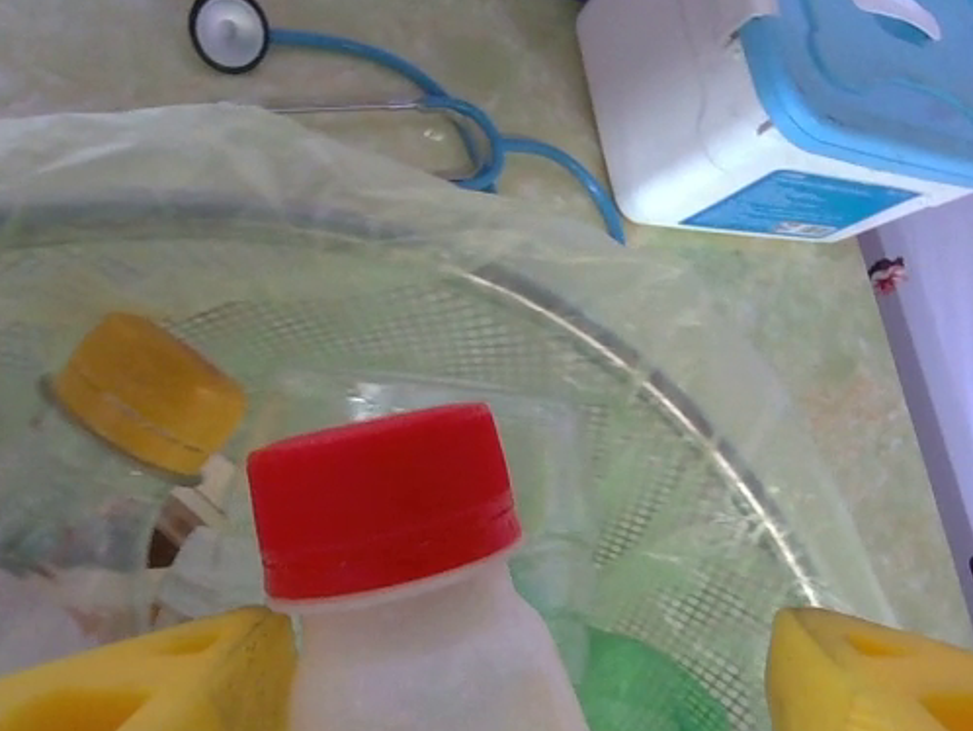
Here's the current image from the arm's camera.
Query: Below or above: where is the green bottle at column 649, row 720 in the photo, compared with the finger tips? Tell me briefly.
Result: In the photo, the green bottle at column 649, row 720 is below the finger tips.
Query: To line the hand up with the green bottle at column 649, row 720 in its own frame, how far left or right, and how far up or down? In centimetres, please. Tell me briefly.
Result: The gripper should go 2.8 cm right and 8.9 cm down.
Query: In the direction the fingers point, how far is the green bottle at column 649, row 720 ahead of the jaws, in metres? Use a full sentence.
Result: To be level with the green bottle at column 649, row 720, the gripper must still advance 0.047 m.
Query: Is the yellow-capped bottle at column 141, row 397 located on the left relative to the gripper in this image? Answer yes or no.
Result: yes
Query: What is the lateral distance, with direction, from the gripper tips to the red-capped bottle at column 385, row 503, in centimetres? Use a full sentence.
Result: Seen from the wrist camera, the red-capped bottle at column 385, row 503 is offset from the fingertips by 1.6 cm left.
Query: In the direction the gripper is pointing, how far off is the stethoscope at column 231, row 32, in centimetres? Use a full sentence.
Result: The gripper's remaining advance to be level with the stethoscope at column 231, row 32 is 39.3 cm.
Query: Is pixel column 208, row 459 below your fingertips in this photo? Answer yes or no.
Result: No.
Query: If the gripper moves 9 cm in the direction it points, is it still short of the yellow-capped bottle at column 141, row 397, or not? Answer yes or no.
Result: no
